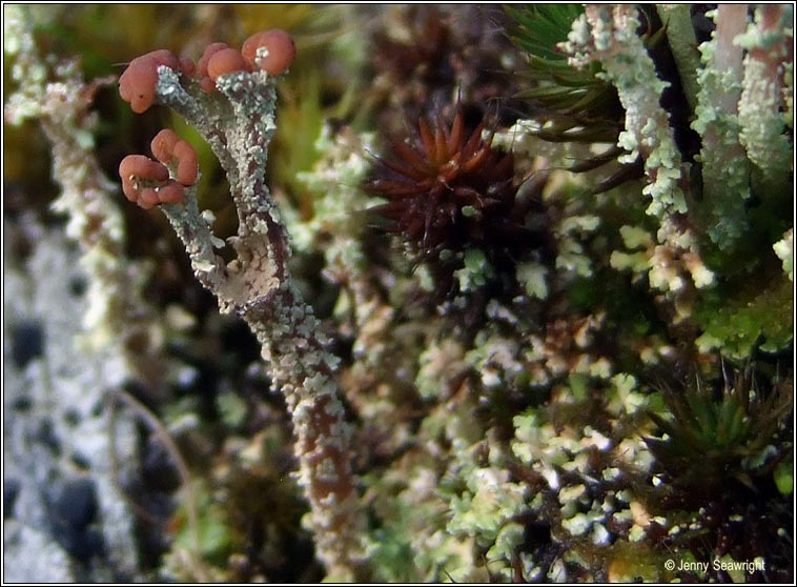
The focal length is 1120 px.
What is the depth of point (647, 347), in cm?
5.4
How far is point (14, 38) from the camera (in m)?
0.06
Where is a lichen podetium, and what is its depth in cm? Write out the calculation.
Position in the image: (266, 289)
Edge pixels: (211, 58), (354, 575)
Span in pixels = sqrt((354 - 211)**2 + (575 - 58)**2) = 536 px
True span ~ 2.3 cm
Depth = focal length * true span / span in pixels = 1120 * 2.3 / 536 = 4.8 cm
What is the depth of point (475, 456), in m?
0.06
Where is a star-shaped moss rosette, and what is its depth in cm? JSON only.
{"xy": [450, 196], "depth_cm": 5.3}
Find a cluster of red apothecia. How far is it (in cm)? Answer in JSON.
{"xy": [167, 144], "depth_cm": 4.5}
